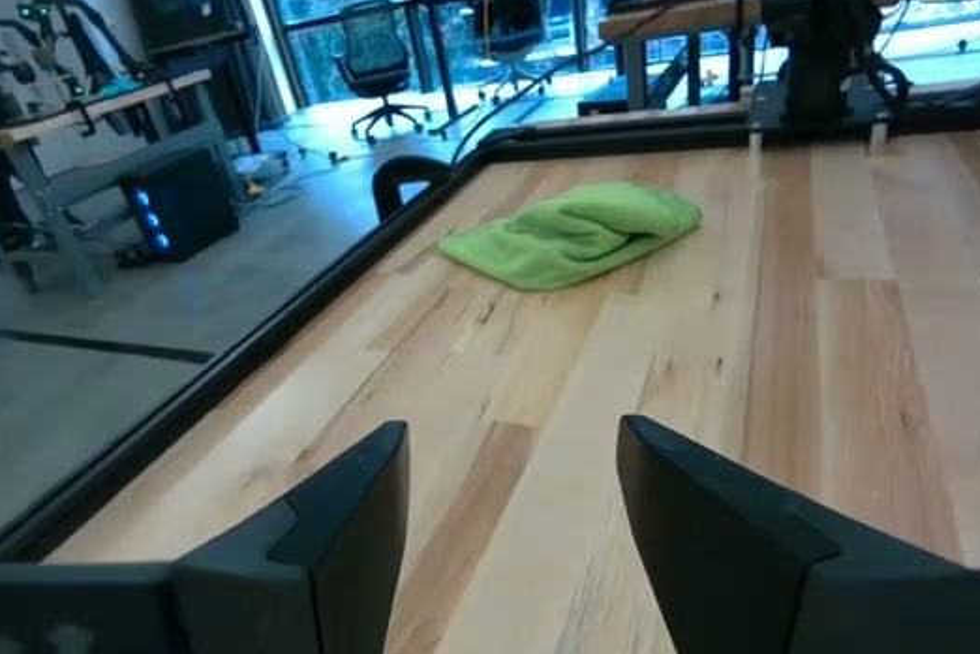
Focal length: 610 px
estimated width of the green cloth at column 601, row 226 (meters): 0.064
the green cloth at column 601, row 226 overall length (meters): 0.170
